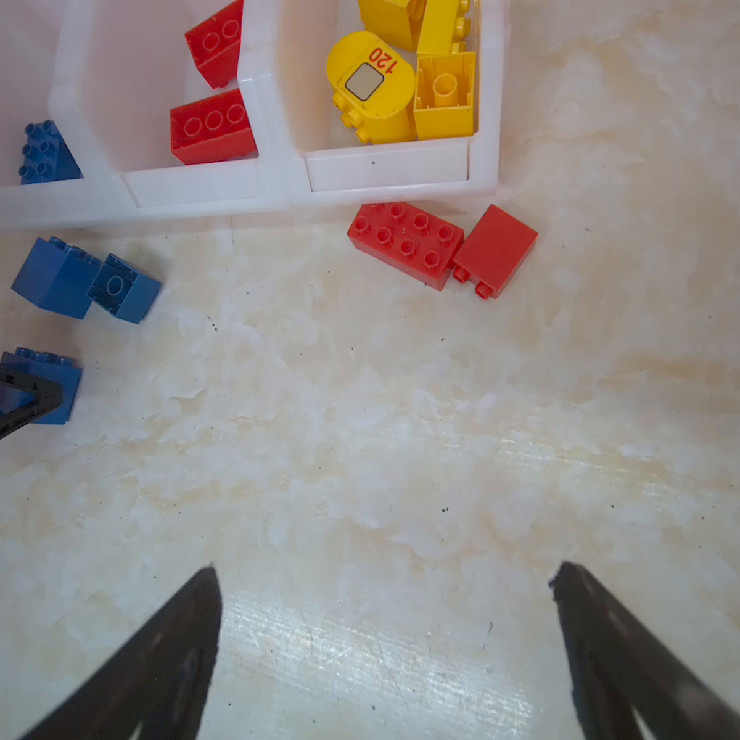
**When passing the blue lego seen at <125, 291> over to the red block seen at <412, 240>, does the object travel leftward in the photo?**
no

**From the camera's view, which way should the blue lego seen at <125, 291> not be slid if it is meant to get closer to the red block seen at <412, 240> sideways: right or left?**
left

